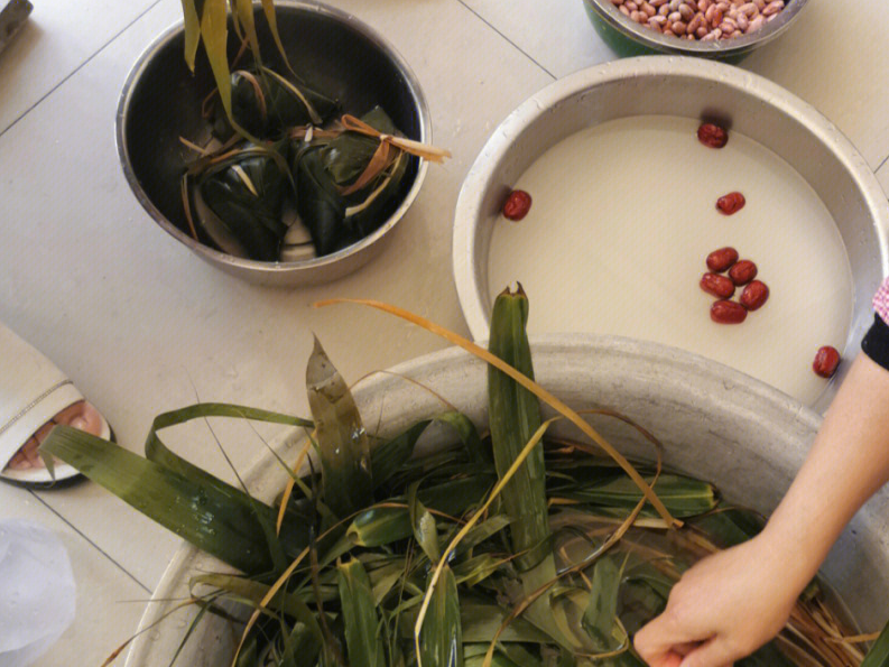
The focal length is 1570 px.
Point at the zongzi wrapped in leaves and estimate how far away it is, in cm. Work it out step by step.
Position in the image: (348, 177)
Edge pixels: (317, 250), (382, 108)
Size in the image = sqrt((382 - 317)**2 + (250 - 108)**2) = 156 px
Real size ~ 12.2 cm
Depth = focal length * real size / size in the image = 1570 * 12.2 / 156 = 122.8 cm
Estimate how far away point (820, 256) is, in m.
1.337
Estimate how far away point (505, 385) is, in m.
1.008
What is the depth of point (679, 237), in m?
1.355
